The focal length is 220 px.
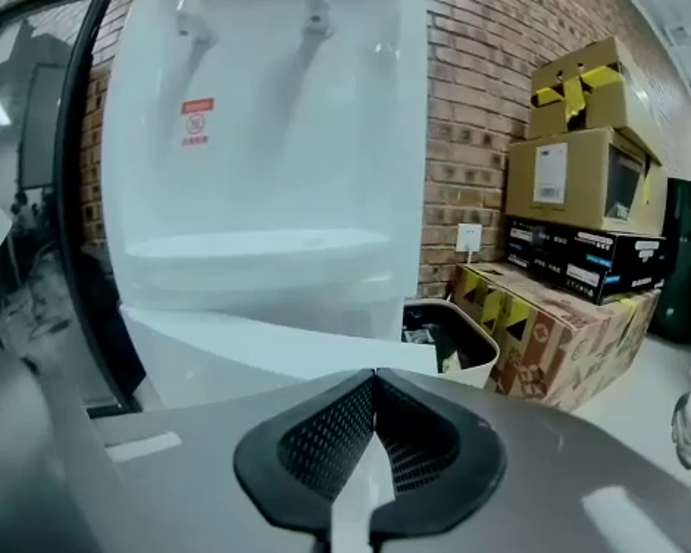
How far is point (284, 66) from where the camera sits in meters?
0.14

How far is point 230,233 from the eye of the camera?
0.19 meters

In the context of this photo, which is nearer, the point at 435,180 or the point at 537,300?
the point at 537,300

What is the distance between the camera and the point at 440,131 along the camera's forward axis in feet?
1.63

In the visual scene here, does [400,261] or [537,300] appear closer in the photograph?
[400,261]

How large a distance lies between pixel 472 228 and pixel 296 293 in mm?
616

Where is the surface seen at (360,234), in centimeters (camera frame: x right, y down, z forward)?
(1.3, -3.5, 18.2)

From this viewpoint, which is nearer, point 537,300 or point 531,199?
point 537,300

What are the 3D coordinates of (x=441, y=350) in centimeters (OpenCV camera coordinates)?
(21.4, 17.2, 46.0)

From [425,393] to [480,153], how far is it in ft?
2.29

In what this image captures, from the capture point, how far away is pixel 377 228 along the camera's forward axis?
18.1 cm

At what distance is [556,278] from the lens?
0.42 metres

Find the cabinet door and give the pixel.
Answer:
[255,340]

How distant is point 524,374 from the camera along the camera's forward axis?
34.7 cm

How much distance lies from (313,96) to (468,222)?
589mm

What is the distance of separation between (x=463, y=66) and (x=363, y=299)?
73.9 cm

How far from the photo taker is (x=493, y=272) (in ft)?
1.72

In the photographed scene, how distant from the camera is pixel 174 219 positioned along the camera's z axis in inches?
7.11
